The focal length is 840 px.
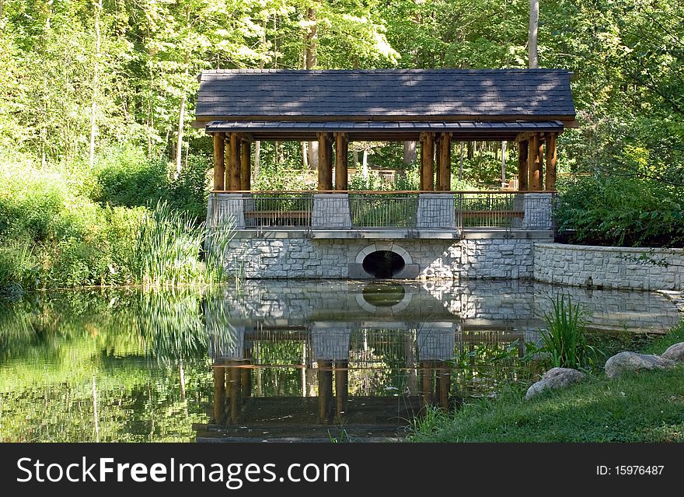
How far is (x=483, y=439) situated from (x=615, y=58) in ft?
15.2

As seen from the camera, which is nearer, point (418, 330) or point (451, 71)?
point (418, 330)

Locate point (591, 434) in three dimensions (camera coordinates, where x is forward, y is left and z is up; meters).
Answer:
(5.73, -1.69, -1.26)

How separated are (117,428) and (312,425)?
1618 mm

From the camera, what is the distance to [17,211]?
61.3 ft

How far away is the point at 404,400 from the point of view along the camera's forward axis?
8.04 m

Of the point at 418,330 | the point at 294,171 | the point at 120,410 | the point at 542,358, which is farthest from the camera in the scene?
the point at 294,171

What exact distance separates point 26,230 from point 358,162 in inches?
849

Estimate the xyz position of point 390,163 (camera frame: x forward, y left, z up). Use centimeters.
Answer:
(3794, -218, 380)

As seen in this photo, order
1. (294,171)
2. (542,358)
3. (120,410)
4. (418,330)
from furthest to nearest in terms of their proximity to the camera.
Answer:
(294,171) → (418,330) → (542,358) → (120,410)

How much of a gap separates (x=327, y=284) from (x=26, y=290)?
253 inches

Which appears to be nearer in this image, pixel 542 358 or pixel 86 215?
pixel 542 358

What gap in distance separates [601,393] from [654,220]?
10.6 metres

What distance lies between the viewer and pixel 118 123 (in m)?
29.4

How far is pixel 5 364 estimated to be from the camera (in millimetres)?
9984

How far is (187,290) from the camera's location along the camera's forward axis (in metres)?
17.7

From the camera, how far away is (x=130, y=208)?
2283cm

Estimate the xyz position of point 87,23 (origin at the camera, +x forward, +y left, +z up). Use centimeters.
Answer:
(2975, 896, 791)

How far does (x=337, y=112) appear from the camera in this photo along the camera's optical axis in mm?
20750

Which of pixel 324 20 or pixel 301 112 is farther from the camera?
pixel 324 20

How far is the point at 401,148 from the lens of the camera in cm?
3859

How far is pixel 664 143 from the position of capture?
9125 millimetres

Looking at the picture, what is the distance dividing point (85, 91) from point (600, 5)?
72.7ft
